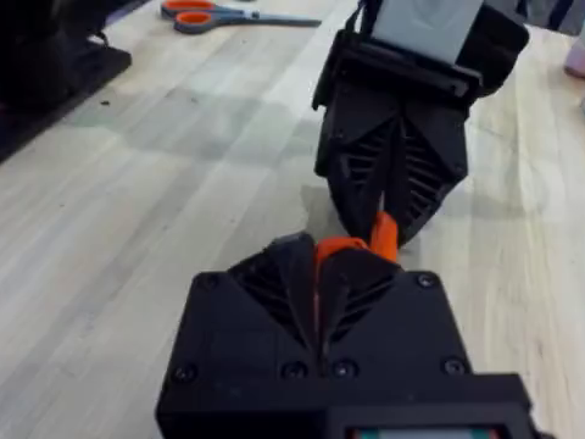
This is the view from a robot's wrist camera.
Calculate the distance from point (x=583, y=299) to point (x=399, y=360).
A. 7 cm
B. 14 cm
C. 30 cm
C.
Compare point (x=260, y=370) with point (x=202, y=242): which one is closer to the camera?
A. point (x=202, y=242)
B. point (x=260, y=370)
B.
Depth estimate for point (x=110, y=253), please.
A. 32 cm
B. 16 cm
A.
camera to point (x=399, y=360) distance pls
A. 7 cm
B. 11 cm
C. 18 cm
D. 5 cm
B.
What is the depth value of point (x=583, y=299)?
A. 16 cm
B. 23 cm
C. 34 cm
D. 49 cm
C.
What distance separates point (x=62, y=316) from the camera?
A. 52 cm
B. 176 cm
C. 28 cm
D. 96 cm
C.
